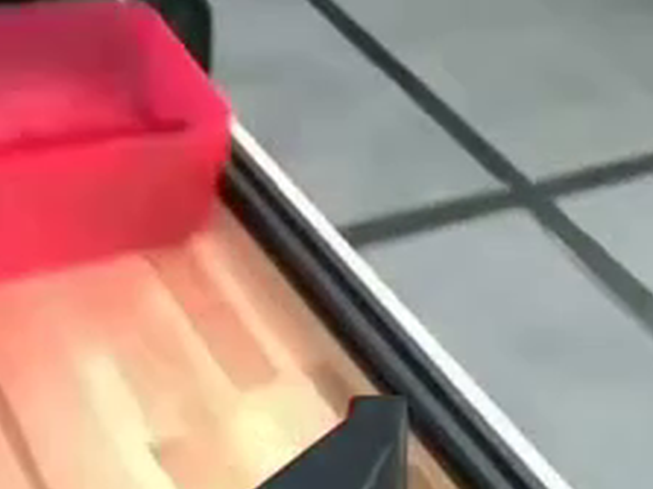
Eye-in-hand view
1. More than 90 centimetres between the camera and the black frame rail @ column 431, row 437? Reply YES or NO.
NO.
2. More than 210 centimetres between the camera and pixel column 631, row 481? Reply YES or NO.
NO.
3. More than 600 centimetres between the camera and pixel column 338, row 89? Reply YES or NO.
NO.
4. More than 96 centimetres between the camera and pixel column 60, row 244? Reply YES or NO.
NO.
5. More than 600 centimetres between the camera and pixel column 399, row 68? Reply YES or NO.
NO.
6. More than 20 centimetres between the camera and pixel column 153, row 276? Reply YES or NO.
YES.
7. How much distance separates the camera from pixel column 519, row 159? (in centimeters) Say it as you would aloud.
Two hundred thirteen centimetres.
